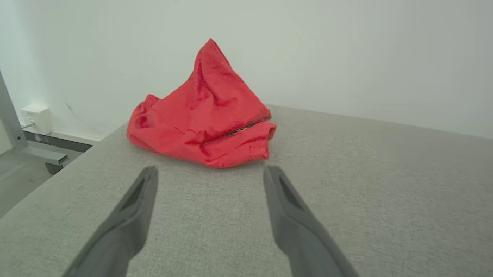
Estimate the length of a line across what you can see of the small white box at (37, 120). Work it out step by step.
True size ≈ 10.2 cm
Opposite edges: (34, 105), (41, 133)
Apparent size = sqrt((41 - 34)^2 + (133 - 105)^2) = 29 px
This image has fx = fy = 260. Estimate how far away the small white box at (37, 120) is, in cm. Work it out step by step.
Depth = focal length * true size / apparent size = 260 * 10.2 / 29 = 91.4 cm
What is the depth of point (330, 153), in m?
0.34
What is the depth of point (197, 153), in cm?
30.3
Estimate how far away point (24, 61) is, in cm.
84.7
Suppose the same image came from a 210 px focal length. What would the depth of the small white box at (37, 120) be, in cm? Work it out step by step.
Depth = focal length * true size / apparent size = 210 * 10.2 / 29 = 73.9 cm
